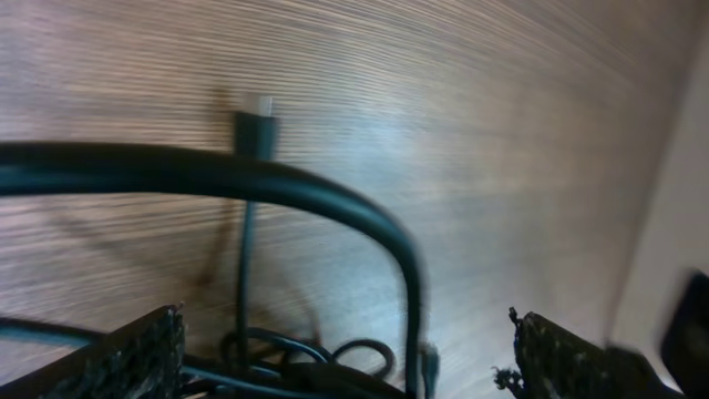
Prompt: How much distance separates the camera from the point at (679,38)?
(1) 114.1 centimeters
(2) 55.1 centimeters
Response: (2) 55.1 centimeters

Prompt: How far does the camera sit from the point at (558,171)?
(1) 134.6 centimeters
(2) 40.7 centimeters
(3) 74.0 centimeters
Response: (2) 40.7 centimeters

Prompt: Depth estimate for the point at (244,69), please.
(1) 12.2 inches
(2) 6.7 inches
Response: (2) 6.7 inches

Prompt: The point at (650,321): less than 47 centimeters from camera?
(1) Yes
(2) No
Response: (2) No

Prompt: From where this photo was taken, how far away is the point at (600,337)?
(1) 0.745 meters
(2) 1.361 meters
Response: (1) 0.745 meters

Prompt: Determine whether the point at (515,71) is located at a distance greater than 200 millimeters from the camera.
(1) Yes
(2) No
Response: (1) Yes

